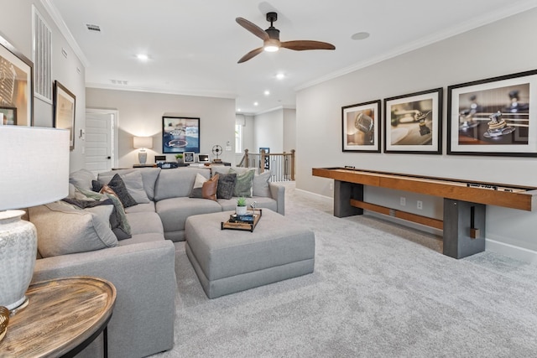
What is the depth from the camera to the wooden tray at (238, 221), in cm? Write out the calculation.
Edges: (221, 221), (259, 221)
Actual size parallel to the image plane ≈ 32.3 cm
Apparent size = 259 − 221 = 38 px
Focal length ≈ 290 px
Distance from the camera = focal length × actual size / apparent size = 290 × 32.3 / 38 = 246.5 cm
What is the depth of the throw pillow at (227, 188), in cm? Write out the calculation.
Edges: (226, 173), (226, 199)
Actual size parallel to the image plane ≈ 36.0 cm
Apparent size = 199 − 173 = 26 px
Distance from the camera = focal length × actual size / apparent size = 290 × 36.0 / 26 = 401.5 cm
